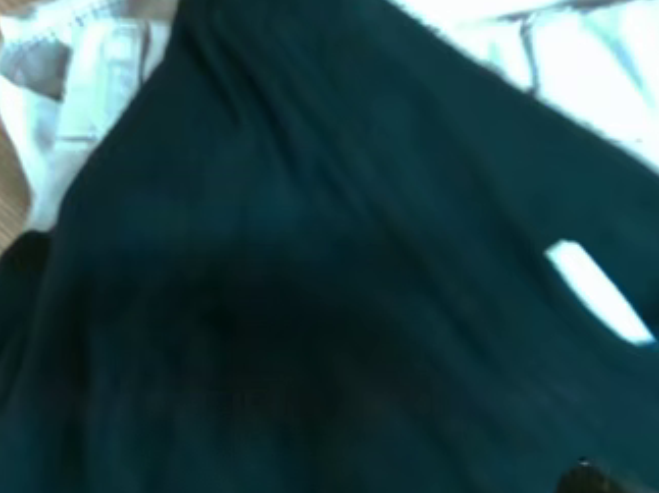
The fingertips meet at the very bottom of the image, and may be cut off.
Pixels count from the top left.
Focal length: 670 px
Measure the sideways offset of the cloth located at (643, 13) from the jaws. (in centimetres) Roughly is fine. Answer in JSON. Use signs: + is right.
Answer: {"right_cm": 11}
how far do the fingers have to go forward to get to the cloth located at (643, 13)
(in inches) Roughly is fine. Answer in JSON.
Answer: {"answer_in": 5}
